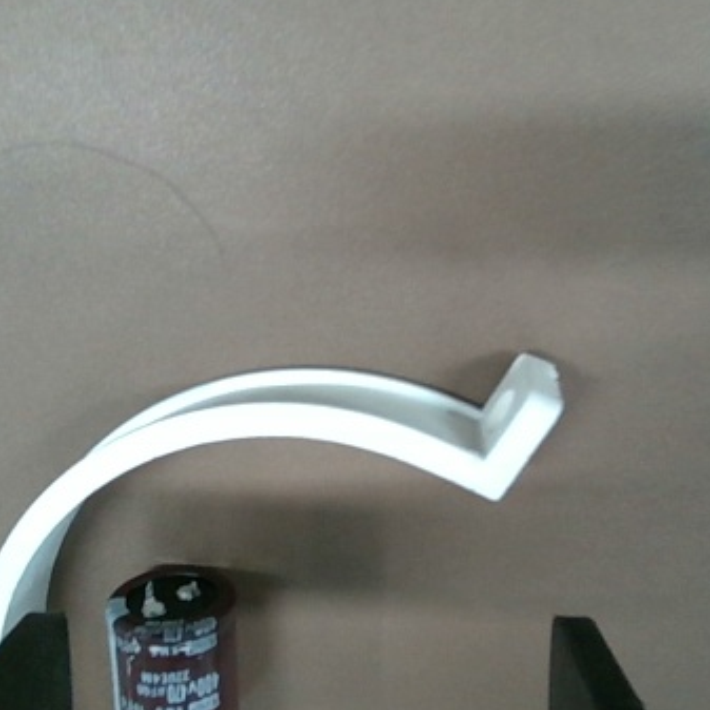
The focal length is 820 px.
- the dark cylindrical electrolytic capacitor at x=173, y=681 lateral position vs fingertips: 3.2 cm to the left
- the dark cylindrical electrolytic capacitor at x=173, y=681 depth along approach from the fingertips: 1.8 cm
